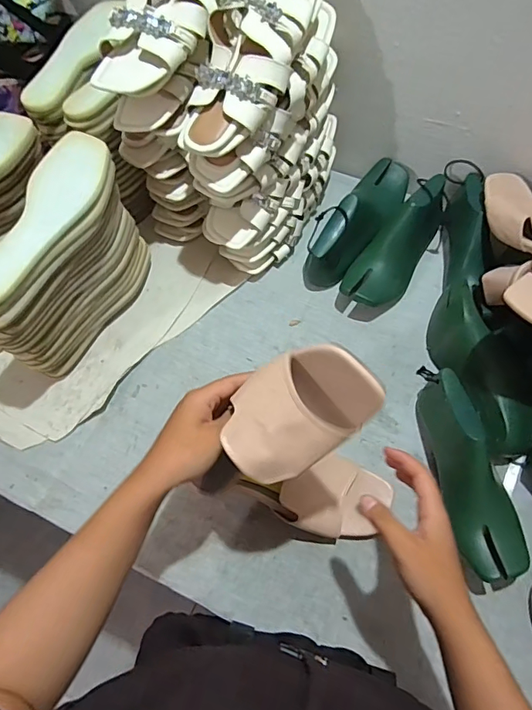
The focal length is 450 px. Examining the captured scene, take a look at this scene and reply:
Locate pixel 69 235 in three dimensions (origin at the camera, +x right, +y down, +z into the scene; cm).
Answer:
(-21.8, -13.2, 49.9)

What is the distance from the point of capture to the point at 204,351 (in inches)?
25.85

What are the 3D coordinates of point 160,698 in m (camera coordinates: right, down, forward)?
(-0.052, 0.168, 0.221)

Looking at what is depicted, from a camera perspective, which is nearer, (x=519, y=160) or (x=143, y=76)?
(x=143, y=76)

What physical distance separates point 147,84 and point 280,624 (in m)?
0.614

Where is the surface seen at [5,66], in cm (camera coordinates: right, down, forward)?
(-39.7, -43.8, 68.8)

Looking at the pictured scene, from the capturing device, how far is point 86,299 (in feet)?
1.939

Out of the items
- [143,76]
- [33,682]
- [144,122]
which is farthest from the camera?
[144,122]

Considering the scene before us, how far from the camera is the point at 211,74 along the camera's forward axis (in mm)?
485

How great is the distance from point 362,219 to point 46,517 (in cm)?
57.3

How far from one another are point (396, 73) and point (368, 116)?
72mm

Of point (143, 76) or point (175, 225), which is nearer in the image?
point (143, 76)

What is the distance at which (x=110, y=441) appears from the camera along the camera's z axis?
601 mm

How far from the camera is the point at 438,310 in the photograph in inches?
25.11

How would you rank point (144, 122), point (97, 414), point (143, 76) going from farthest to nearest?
point (97, 414) → point (144, 122) → point (143, 76)

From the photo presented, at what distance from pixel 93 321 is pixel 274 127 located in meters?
0.347

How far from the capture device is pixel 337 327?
2.172 feet

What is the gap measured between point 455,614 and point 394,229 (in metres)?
0.478

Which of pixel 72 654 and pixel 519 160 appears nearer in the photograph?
pixel 72 654

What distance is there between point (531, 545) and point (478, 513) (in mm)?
84

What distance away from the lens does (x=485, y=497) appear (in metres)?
0.510

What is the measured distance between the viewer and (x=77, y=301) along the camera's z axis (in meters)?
0.577

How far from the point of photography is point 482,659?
33.0cm
